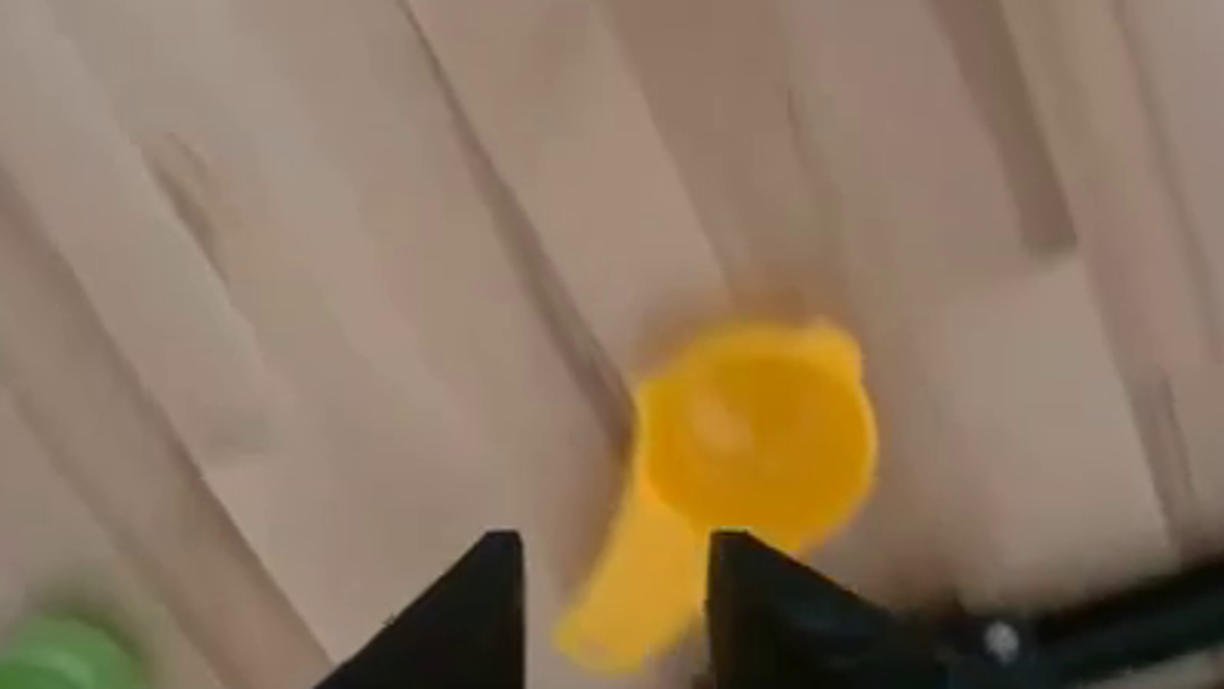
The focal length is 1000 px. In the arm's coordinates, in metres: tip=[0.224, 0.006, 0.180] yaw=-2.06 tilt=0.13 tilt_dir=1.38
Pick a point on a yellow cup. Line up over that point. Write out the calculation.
Yellow cup: pixel (751, 441)
Going straight down, the gripper lands at: (656, 204)
Error right in the picture ≈ 0.031 m
Error up in the picture ≈ -0.060 m
Picture right, in the arm's axes = (cos(yaw), sin(yaw)) = (cos(-2.06), sin(-2.06)) = (-0.470, -0.883)
Picture up, in the arm's axes = (-sin(yaw), cos(yaw)) = (0.883, -0.470)
Move = error right × picture right + error up × picture up = 0.031 × (-0.470, -0.883) + (-0.060) × (0.883, -0.470) = (-0.068, 0.001) m
Target = tip + move = (0.224, 0.006) + (-0.068, 0.001) = (0.156, 0.007) m
Length of the move = √((-0.068)² + 0.001²) = 0.068 m
Lined up before moving (within 0.02 m)? 0.068 ≥ 0.02, so no
